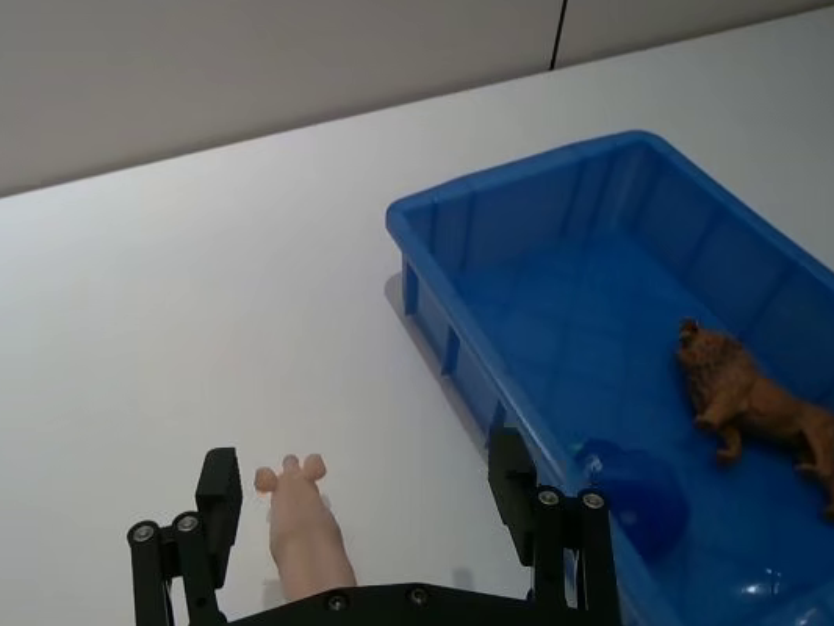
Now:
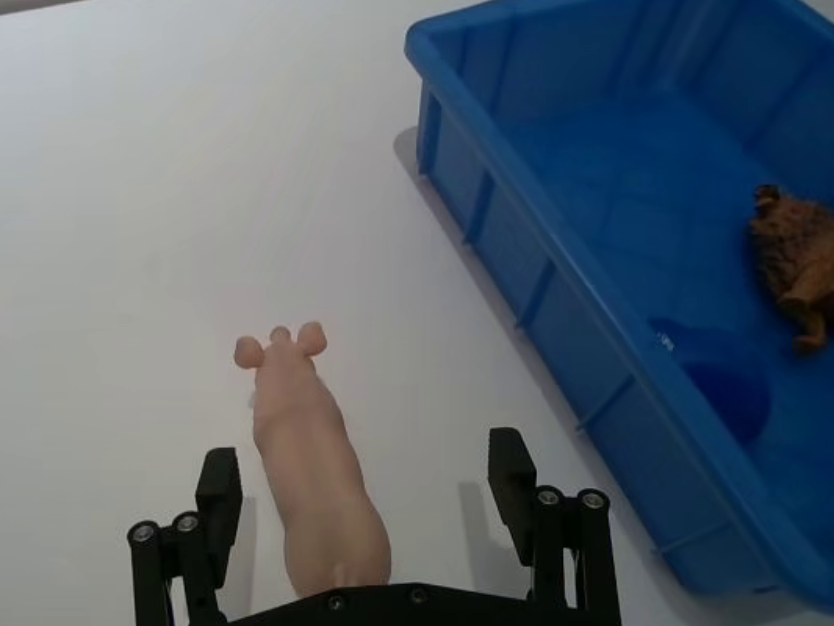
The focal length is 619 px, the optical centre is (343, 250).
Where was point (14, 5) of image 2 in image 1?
[69, 173]
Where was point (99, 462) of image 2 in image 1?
hidden
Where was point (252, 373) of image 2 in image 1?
[268, 496]
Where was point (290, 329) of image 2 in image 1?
[298, 458]
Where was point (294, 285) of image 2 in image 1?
[303, 415]
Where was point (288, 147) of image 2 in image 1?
[296, 294]
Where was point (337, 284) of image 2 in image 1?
[337, 412]
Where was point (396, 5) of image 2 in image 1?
[384, 163]
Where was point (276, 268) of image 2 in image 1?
[287, 400]
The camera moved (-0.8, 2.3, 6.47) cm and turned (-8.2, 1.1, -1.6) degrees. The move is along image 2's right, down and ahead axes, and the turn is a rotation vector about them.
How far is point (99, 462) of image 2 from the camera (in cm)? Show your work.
In image 1: hidden, so can't triangulate
Depth ≈ 21.9 cm
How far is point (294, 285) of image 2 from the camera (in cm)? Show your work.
In image 1: (303, 415)
Lens distortion: small
Corrected for the turn = (303, 415) rotated by (8.2, -1.1, 1.6) degrees = (289, 322)
Parallax in y = 322 − 285 = 37 px
Pixels from centre = 322 − 250 = 72 px
Depth = (focal length × move down − pixels from centre × move ahead) ÷ parallax = (619 × 2.3 − 72 × 6.47) ÷ 37 = (1423.7 − 465.84) ÷ 37 = 957.86 ÷ 37 = 25.9 cm
